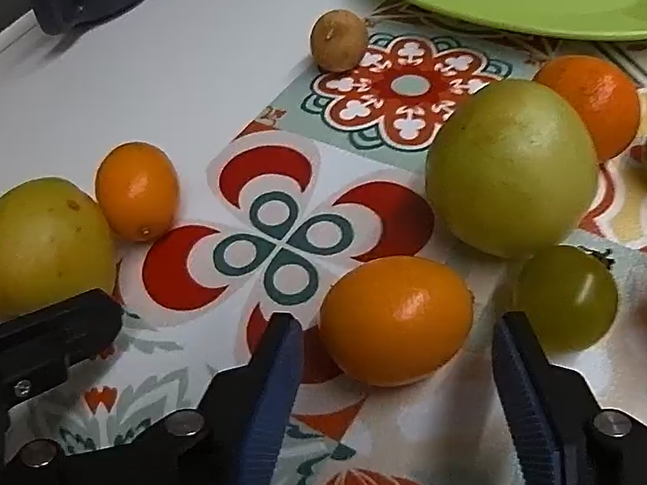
To drag a cursor across this photo from the oval orange at pixel <396, 320> to the big green fruit at pixel <512, 167>, which way would you move the mouse, right or left?
Right
If this photo were mirrored by mistake, on which side of the oval orange at pixel <396, 320> would the big green fruit at pixel <512, 167> appear, right or left?
Left
If a level laser beam moves downward across the image from its top, which of the big green fruit at pixel <512, 167> or the oval orange at pixel <396, 320> does it cross first?
The big green fruit
If rows were numbered upward starting from the bottom edge, which of the big green fruit at pixel <512, 167> or the oval orange at pixel <396, 320> would be in a higher-numbered row?
The big green fruit
